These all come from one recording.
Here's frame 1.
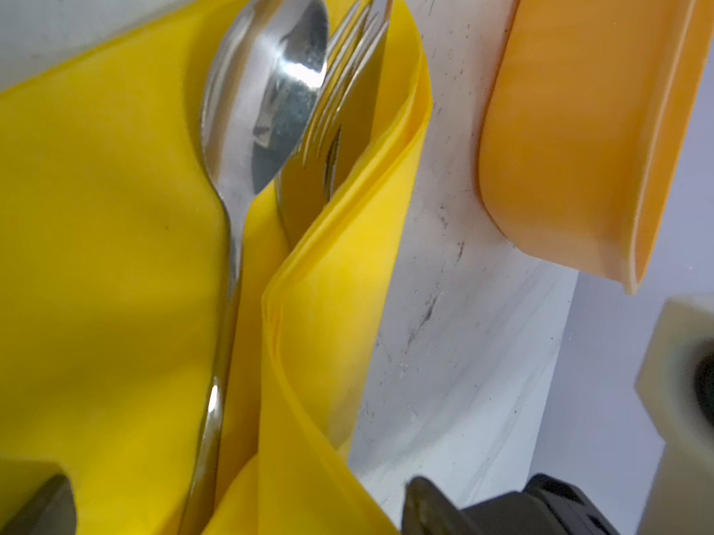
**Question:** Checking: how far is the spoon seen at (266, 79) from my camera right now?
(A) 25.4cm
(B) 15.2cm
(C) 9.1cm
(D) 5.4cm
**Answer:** (C)

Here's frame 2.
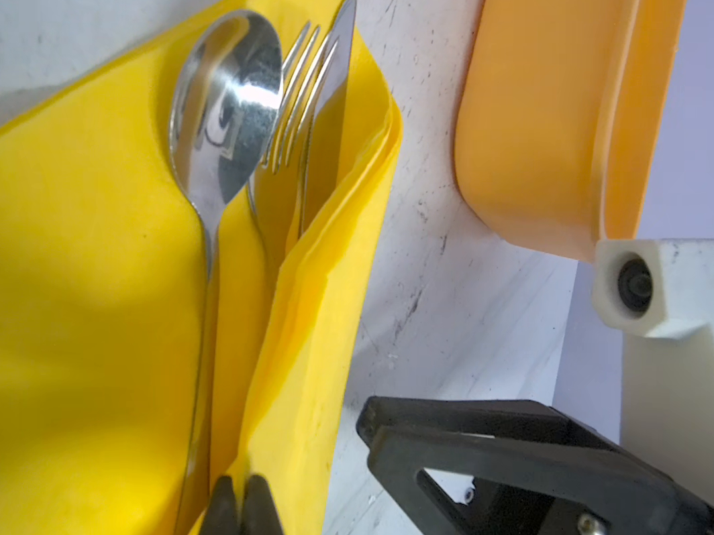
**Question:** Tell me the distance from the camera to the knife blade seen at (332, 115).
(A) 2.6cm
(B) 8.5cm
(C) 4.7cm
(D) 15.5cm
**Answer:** (D)

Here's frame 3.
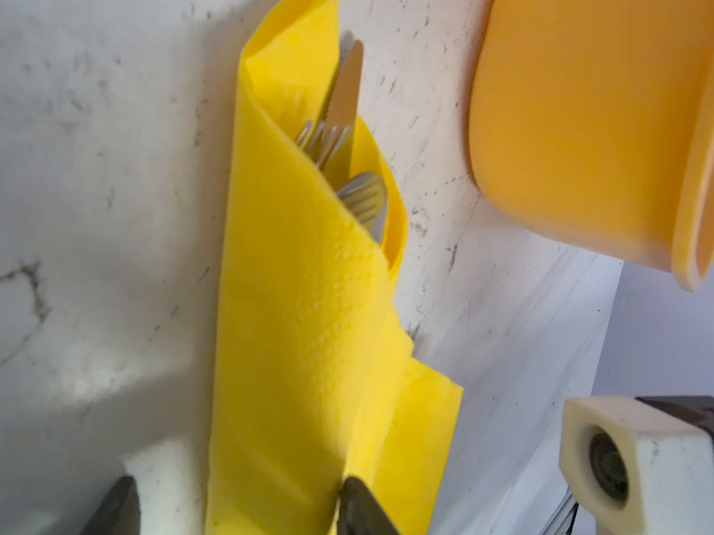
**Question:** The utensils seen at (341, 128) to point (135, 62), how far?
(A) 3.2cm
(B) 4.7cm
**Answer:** (B)

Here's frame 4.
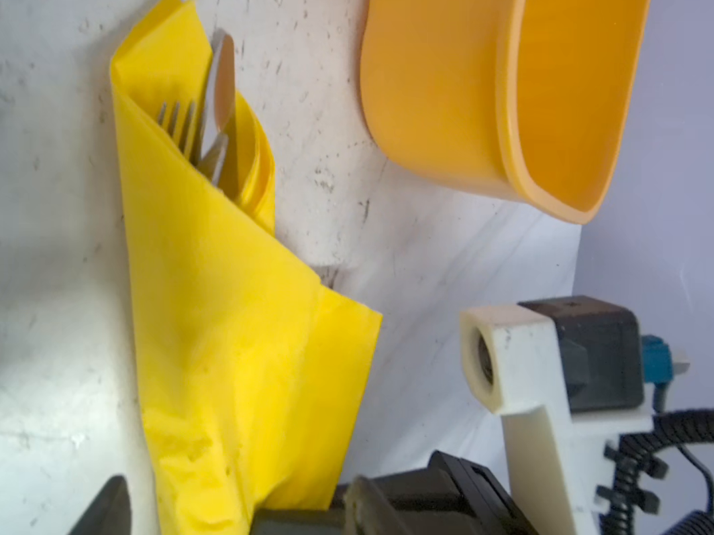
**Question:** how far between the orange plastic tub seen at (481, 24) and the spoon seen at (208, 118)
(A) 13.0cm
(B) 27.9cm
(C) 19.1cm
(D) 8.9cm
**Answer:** (D)

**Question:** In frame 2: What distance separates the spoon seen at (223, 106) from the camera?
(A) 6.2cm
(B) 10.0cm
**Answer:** (B)

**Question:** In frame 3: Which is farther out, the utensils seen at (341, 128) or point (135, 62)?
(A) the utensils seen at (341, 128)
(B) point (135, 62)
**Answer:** (A)

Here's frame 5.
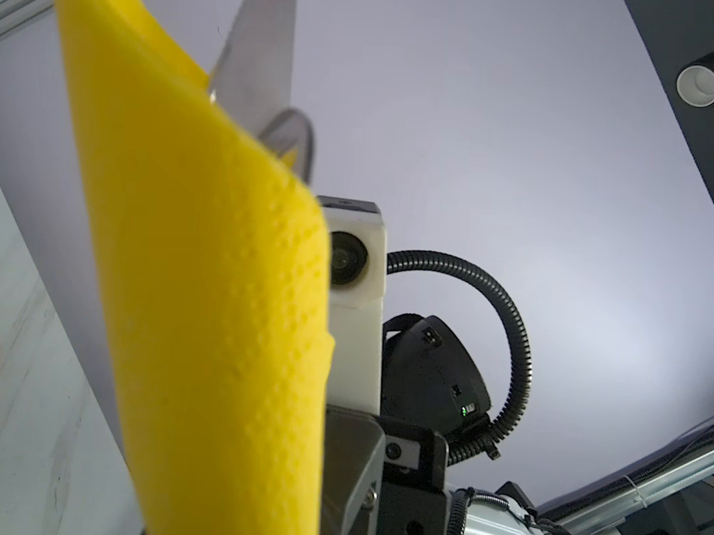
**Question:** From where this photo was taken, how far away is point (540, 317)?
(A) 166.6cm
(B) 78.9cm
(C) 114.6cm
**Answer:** (B)

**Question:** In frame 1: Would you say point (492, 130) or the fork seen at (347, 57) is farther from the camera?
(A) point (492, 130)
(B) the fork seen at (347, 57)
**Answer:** (A)

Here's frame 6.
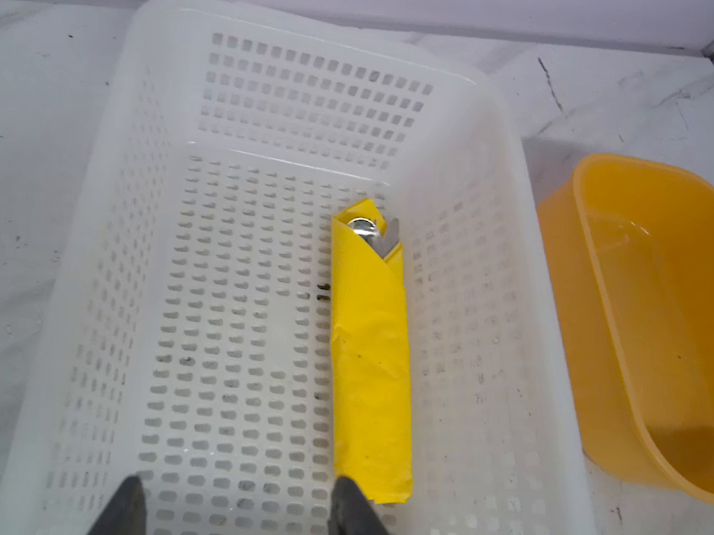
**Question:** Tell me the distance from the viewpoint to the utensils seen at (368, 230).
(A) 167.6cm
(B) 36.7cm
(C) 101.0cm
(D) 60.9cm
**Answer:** (B)

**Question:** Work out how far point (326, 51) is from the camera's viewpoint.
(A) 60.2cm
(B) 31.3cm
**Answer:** (B)

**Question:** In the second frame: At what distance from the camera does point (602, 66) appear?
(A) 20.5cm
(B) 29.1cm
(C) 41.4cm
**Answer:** (A)

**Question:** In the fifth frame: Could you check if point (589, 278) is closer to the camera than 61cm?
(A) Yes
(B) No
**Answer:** (B)

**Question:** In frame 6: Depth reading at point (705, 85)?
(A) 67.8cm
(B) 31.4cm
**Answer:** (A)

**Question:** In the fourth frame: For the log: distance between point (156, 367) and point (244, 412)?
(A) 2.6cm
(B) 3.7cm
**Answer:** (B)

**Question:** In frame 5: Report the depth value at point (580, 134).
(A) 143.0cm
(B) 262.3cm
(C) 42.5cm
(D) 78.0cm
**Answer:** (D)

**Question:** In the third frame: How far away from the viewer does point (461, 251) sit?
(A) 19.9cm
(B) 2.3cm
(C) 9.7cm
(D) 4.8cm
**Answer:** (A)

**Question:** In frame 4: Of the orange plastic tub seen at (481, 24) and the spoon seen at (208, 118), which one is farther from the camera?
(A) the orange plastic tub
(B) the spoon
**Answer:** (A)

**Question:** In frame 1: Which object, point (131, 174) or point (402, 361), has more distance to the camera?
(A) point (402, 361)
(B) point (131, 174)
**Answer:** (A)

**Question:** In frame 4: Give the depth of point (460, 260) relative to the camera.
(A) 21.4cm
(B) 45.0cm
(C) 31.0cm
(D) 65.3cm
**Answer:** (C)

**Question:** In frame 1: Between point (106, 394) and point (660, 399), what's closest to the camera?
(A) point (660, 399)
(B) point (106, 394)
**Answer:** (B)

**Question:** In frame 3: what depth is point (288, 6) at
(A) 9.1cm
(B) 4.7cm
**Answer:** (A)

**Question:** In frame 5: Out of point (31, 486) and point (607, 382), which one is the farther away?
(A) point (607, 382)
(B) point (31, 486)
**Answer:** (A)

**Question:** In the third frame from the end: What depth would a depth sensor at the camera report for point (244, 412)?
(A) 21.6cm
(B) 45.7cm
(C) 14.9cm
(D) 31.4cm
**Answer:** (C)

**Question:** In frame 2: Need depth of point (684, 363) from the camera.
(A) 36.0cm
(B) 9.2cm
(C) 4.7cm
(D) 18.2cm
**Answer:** (D)

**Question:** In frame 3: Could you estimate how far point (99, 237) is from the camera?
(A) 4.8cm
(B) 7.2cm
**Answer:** (B)

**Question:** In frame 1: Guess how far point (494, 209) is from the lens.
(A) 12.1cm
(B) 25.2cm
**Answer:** (B)

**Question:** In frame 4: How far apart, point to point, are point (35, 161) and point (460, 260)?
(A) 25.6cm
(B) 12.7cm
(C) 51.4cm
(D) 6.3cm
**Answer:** (A)

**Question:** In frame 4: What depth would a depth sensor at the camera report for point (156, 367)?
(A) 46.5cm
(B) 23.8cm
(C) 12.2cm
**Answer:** (C)

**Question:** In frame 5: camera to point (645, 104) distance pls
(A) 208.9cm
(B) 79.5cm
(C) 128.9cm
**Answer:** (B)

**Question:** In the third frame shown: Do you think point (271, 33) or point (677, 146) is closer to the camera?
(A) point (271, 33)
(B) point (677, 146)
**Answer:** (A)

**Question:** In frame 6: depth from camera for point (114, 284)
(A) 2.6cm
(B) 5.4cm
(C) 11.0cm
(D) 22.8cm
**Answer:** (D)

